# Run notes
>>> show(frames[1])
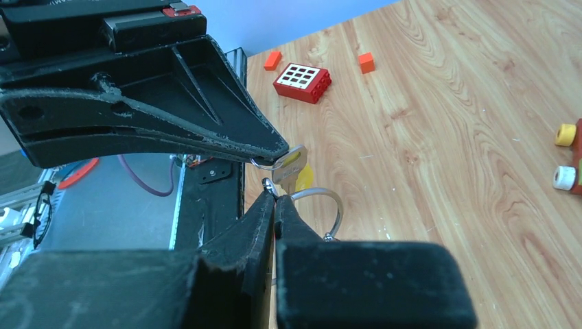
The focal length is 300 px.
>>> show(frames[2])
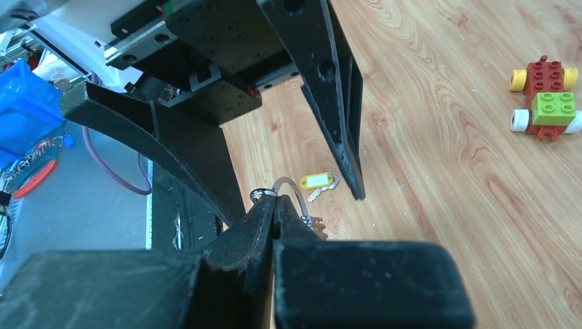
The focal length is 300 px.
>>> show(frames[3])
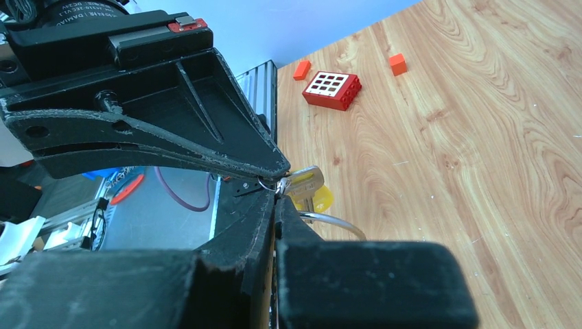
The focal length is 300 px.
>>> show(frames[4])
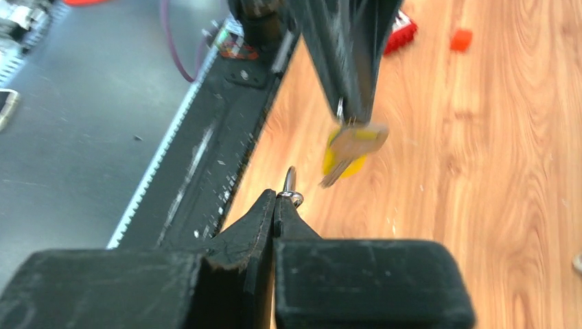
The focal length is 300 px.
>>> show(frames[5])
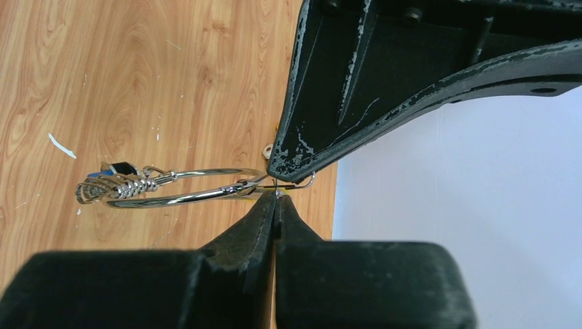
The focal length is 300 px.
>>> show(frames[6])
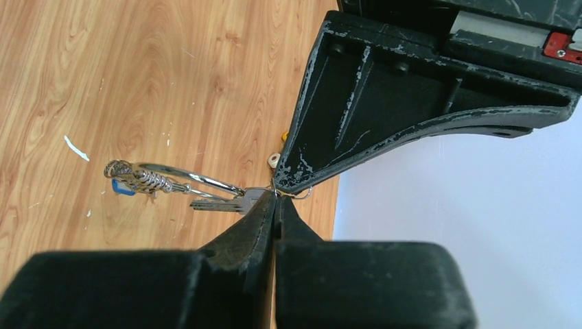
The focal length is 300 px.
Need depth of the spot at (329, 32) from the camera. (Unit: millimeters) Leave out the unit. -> 126
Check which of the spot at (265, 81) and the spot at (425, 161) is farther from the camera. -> spot at (425, 161)
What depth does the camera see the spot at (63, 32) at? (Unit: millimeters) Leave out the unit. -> 300
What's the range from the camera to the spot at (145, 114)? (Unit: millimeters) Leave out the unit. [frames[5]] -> 376
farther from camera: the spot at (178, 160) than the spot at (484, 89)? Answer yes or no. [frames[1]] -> Yes.
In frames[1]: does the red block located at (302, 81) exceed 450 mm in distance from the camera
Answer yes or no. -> Yes.
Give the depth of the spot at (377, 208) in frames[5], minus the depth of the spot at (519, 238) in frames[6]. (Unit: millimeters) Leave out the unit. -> 158
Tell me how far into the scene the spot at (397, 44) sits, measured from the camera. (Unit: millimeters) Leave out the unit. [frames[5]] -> 107
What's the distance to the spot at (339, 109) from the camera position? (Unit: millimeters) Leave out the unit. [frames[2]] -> 137
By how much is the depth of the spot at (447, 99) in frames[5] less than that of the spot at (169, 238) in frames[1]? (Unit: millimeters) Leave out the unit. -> 395
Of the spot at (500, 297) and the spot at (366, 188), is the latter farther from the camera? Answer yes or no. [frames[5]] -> Yes.
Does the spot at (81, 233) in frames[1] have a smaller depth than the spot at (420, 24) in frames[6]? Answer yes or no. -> No.
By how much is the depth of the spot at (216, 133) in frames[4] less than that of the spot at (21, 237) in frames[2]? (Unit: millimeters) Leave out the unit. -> 144
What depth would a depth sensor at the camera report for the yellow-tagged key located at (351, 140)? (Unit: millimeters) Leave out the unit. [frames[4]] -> 127
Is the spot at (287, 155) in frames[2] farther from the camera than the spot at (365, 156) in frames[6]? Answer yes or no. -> Yes.
